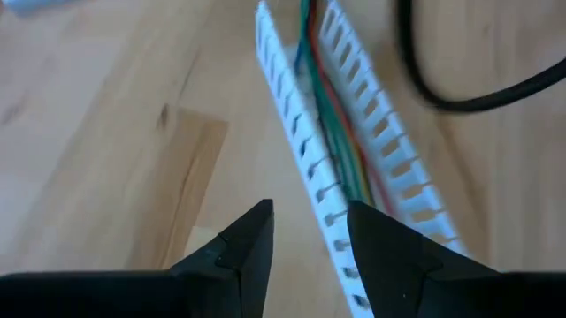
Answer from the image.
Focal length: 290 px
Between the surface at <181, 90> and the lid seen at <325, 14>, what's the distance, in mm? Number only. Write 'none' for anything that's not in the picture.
none
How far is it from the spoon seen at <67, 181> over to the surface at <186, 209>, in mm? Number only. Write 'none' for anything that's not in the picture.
none
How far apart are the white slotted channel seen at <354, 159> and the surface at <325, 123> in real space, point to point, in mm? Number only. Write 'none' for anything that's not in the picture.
33
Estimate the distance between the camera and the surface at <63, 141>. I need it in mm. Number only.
187
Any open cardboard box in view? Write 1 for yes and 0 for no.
0
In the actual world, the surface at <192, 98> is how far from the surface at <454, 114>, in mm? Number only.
200
